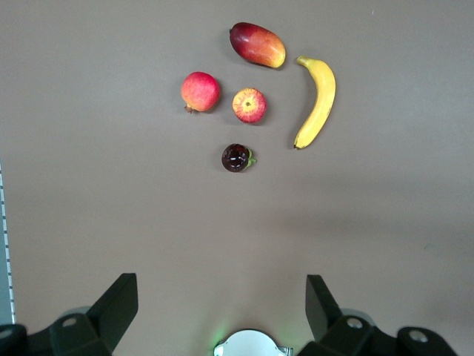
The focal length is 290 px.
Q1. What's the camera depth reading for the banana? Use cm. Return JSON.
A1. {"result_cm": 57.4}

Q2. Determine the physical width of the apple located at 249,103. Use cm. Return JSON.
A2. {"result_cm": 6.7}

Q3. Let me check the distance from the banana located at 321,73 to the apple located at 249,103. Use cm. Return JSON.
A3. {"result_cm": 15.8}

